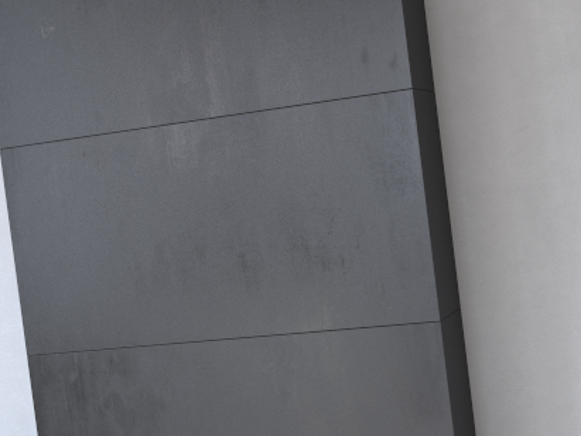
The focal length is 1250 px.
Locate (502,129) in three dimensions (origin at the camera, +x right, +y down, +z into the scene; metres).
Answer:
(0.70, -0.29, 4.15)

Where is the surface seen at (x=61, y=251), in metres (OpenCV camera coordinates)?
(-0.80, 0.12, 4.36)

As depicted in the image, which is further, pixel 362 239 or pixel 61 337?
pixel 61 337

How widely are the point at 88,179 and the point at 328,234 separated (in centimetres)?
88

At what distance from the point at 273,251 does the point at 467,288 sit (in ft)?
2.22

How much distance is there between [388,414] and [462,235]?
0.66 metres

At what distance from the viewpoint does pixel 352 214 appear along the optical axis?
4.01 metres

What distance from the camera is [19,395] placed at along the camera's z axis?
15.8ft

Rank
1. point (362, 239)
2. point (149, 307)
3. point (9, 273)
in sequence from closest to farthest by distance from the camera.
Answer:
point (362, 239) → point (149, 307) → point (9, 273)

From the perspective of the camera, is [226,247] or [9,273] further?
[9,273]

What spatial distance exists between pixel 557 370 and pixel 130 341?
4.74 ft

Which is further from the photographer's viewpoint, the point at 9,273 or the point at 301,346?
the point at 9,273

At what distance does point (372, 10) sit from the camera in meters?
3.94

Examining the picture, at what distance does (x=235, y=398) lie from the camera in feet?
13.7

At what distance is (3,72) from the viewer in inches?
173

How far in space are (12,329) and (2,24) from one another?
1.18 m

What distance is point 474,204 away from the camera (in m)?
4.20

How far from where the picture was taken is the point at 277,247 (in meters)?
4.10

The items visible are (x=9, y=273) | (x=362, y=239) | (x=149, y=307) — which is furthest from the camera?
(x=9, y=273)

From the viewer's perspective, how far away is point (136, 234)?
4265mm

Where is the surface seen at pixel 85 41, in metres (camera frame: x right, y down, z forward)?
(-0.70, -0.60, 4.28)

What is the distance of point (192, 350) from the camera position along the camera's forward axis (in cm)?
422

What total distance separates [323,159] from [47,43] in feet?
3.51
